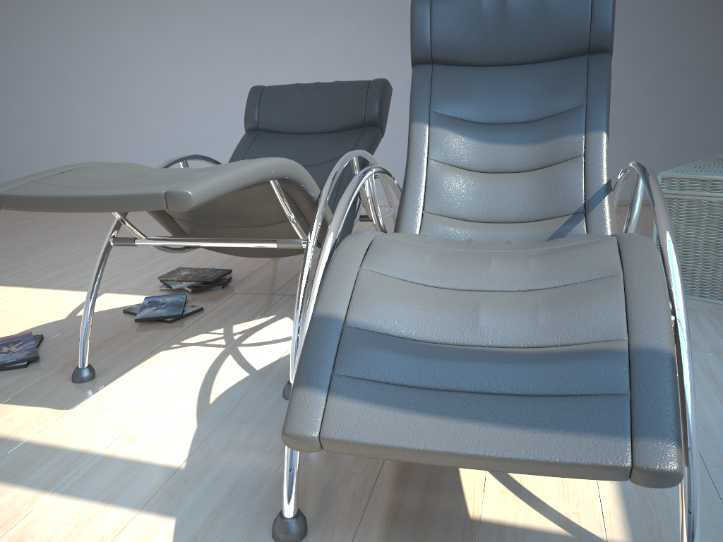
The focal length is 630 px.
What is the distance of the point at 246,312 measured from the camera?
2.70 meters

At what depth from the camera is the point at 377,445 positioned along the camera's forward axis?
101 cm

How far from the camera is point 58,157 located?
5.71 metres

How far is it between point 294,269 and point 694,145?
301cm

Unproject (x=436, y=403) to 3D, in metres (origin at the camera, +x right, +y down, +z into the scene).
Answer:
(0.13, 0.22, 1.06)

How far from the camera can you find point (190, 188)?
4.78 ft

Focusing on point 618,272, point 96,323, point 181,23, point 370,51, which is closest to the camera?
point 618,272

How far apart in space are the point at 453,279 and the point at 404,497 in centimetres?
51

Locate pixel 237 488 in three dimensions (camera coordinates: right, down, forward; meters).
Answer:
(-0.29, 0.51, 1.48)

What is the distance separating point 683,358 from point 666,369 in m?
0.20

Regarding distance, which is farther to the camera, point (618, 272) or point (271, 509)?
point (271, 509)

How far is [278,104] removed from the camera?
3.18m

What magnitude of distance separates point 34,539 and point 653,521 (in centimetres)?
131

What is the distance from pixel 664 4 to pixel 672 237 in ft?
11.8

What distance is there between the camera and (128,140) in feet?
18.0

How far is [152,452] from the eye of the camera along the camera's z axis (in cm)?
165

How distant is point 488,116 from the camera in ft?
7.36

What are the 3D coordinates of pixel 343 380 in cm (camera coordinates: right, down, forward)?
(-3, 20, 112)

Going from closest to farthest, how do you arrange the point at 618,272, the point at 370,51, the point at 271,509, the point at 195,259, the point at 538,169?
the point at 618,272 < the point at 271,509 < the point at 538,169 < the point at 195,259 < the point at 370,51

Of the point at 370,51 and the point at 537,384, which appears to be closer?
the point at 537,384

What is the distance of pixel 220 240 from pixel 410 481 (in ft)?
3.47

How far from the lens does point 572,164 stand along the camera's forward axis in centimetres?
206

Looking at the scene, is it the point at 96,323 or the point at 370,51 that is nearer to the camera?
the point at 96,323
